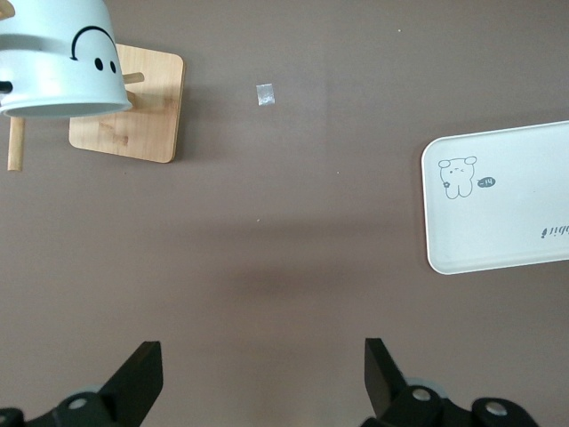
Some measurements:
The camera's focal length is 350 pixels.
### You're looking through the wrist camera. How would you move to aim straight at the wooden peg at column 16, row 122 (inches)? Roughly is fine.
left 9 inches / up 5 inches

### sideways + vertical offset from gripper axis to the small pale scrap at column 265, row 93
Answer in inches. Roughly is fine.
left 1 inch / up 9 inches

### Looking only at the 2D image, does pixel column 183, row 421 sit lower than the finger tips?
yes

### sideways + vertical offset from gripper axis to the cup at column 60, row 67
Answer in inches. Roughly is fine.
left 6 inches / up 6 inches

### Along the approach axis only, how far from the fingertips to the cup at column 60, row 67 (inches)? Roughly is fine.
4 inches

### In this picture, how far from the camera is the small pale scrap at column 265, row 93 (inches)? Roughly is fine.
20 inches

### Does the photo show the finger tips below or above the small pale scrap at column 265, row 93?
below

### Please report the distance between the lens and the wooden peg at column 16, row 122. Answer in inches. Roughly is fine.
12 inches

